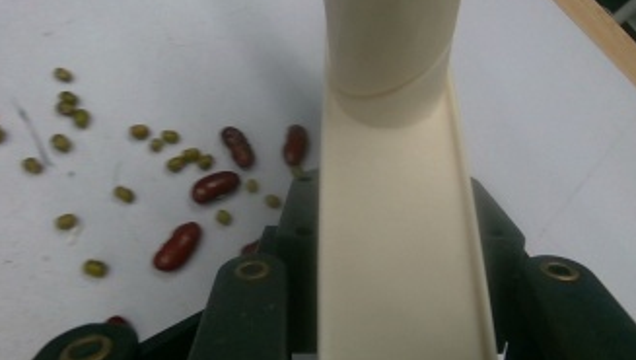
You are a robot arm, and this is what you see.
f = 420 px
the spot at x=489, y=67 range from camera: 21.3cm
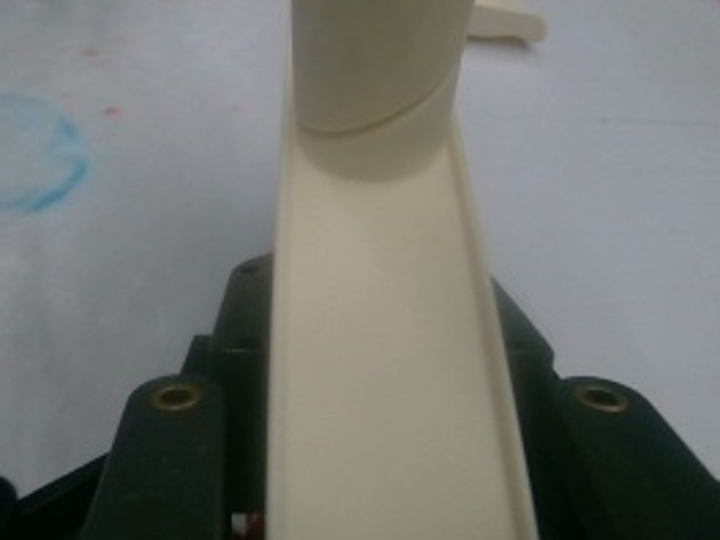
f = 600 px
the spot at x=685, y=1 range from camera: 36.9cm
